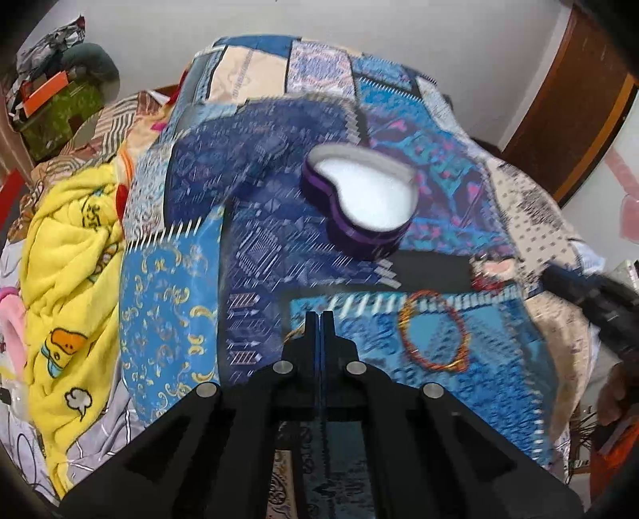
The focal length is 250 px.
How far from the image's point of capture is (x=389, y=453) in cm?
4.3

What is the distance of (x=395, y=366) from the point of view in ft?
0.433

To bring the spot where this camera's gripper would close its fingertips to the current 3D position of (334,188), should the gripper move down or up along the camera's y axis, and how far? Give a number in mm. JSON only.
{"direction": "up", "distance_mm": 83}

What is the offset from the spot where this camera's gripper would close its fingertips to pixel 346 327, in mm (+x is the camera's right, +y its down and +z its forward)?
(16, 8, 13)

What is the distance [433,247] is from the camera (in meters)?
0.201

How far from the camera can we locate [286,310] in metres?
0.150

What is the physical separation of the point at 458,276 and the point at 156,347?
0.256 metres

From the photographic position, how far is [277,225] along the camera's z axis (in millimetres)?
180

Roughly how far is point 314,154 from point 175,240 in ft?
0.464

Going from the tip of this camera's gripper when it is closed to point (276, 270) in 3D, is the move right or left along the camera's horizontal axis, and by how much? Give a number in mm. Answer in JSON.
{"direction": "left", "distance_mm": 29}

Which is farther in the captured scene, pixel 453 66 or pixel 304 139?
pixel 453 66

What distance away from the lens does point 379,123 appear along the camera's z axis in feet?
0.865

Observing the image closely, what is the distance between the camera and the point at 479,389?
0.128m

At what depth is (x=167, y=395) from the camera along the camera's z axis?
13.3 cm

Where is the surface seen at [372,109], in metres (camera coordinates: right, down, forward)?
(0.070, -0.198, 0.280)

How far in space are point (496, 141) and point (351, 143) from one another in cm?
232.6

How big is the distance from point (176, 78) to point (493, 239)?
5.312 feet

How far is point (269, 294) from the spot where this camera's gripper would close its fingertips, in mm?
43

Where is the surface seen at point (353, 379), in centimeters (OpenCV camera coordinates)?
(1.1, 4.1, 7.4)

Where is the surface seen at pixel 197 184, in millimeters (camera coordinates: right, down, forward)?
(-109, -64, 192)

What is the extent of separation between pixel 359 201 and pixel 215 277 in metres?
0.119

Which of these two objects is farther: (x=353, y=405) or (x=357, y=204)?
(x=357, y=204)

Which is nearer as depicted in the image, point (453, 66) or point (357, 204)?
point (357, 204)

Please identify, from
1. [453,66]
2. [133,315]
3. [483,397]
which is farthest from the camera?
[453,66]

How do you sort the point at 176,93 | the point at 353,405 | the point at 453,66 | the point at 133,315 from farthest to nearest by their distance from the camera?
the point at 453,66
the point at 176,93
the point at 133,315
the point at 353,405

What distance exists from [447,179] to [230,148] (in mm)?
240

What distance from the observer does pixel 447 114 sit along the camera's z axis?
1.911ft
